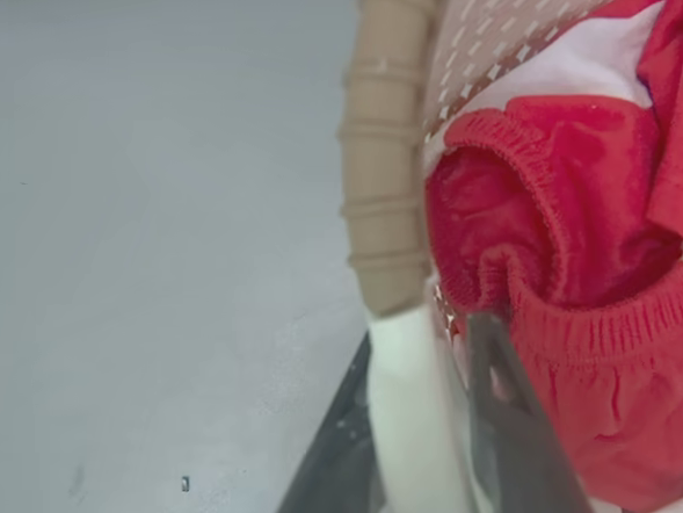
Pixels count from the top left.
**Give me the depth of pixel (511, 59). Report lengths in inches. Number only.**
7.4

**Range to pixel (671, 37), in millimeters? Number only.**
183

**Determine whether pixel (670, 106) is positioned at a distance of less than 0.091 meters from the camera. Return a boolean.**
False

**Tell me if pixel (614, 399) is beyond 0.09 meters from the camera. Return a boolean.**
True

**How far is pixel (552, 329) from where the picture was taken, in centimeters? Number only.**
15.8

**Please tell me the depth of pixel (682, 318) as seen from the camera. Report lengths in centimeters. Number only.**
15.0

